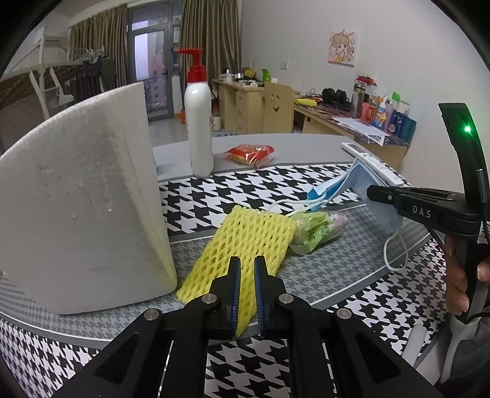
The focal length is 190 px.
Need the red snack packet seen at 256,155's length. Roughly is fine.
Roughly 8cm.
Checking: how far is the red snack packet seen at 256,155 from my camera right now? Roughly is fine.
Depth: 31cm.
Find the depth of the white remote seen at 385,173. Roughly is fine.
Roughly 32cm.
